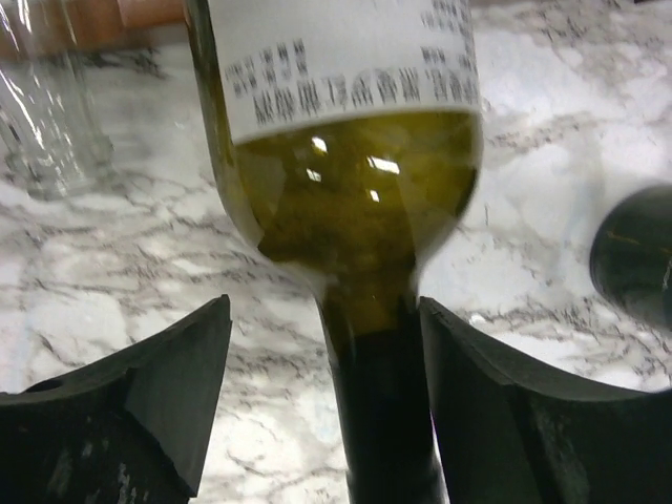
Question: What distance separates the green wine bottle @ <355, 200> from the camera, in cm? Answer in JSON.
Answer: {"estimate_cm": 8.9}

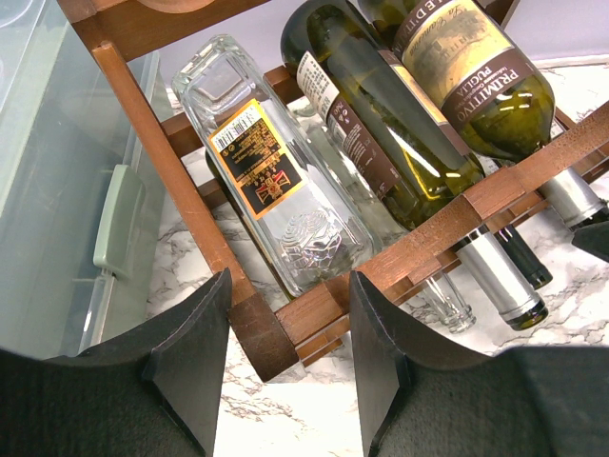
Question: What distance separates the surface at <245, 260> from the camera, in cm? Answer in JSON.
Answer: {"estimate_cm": 42.8}

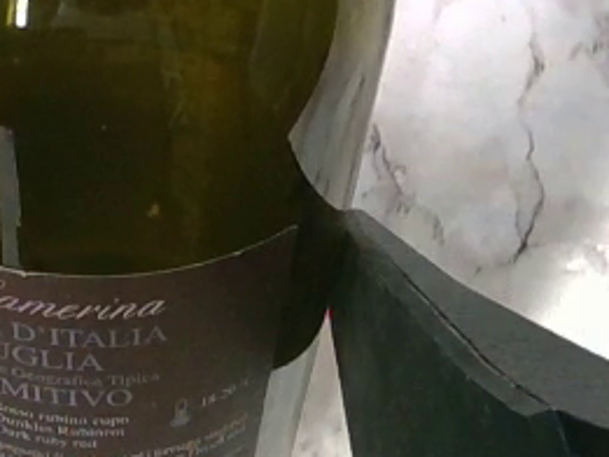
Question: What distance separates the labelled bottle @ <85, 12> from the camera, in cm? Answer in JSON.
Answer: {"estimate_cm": 7.8}

